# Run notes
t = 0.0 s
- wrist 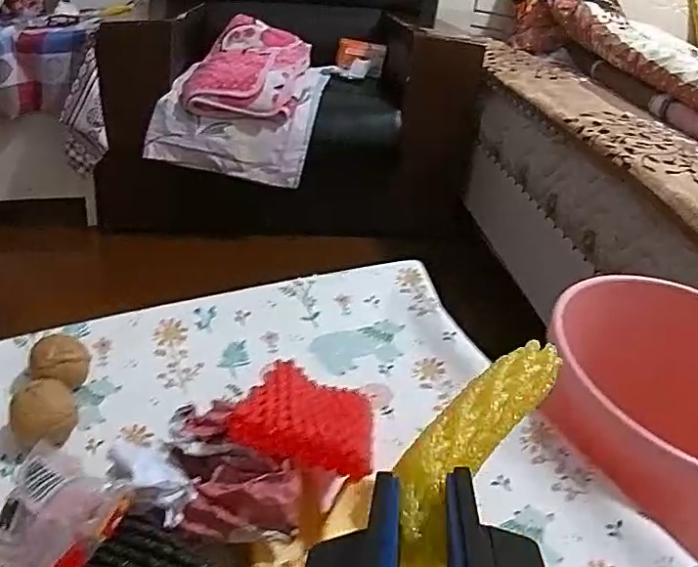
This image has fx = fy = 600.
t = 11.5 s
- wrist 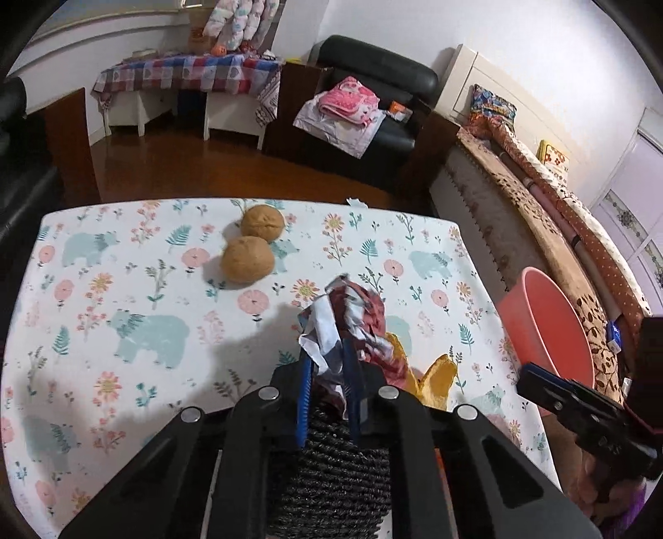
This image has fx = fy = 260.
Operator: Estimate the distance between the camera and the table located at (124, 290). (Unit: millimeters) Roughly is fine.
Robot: about 149 mm
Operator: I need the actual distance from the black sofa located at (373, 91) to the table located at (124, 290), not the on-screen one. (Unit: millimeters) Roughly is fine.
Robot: about 1633 mm
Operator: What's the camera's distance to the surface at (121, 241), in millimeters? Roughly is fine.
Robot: about 168 mm
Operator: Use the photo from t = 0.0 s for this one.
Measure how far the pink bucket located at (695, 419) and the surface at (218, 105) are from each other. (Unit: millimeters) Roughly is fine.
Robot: about 1145 mm
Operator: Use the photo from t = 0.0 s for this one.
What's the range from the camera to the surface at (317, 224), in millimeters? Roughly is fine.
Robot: about 1510 mm
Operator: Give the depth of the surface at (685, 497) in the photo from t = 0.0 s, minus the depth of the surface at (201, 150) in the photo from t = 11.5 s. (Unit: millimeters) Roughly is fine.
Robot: -900 mm
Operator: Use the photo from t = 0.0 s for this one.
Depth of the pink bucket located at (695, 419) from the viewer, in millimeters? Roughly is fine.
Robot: about 442 mm
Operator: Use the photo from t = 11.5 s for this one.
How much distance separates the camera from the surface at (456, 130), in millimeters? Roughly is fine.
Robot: about 1002 mm
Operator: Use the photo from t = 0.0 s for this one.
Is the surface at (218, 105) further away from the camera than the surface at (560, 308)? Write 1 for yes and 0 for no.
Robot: 1
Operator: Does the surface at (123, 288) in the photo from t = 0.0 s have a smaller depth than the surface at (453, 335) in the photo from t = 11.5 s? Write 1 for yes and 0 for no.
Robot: 0
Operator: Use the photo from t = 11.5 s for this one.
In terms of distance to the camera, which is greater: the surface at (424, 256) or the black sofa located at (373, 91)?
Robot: the black sofa located at (373, 91)
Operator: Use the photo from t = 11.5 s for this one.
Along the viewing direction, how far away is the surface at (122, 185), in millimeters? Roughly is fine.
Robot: about 865 mm
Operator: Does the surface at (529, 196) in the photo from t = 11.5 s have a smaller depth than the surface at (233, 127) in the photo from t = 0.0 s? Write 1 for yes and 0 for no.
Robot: 1
